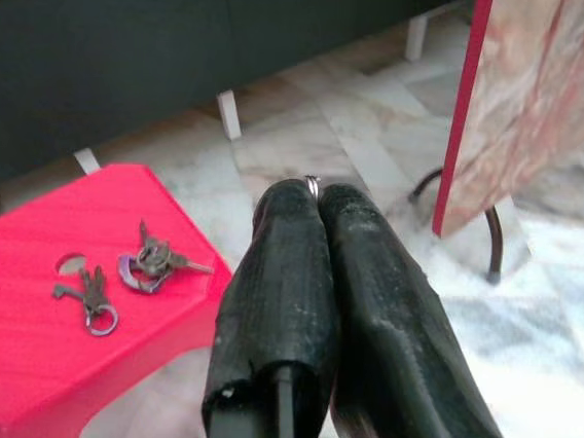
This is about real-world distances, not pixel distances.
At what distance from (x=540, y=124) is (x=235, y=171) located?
74.5 centimetres

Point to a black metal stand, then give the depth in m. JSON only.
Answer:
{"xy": [496, 240], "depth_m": 0.834}

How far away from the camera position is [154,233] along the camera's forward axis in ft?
1.469

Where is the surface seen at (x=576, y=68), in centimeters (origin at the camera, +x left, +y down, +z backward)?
(-42.1, -22.3, -59.7)

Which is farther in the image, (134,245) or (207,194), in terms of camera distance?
(207,194)

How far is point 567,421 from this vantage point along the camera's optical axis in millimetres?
707

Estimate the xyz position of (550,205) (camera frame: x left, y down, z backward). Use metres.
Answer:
(-0.637, -0.035, -1.005)

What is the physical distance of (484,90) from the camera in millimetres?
491

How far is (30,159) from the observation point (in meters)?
0.871

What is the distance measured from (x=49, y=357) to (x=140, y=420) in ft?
1.462

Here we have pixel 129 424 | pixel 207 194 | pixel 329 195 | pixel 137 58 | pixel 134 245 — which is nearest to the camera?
pixel 329 195

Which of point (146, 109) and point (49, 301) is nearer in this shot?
point (49, 301)

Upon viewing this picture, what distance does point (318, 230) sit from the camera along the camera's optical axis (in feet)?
0.225

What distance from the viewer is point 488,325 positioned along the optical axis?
2.702 ft

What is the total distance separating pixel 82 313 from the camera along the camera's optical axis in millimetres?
395

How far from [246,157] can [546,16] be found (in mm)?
828

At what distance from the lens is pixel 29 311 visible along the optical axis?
40.2 centimetres

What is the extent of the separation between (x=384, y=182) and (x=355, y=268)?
1049mm
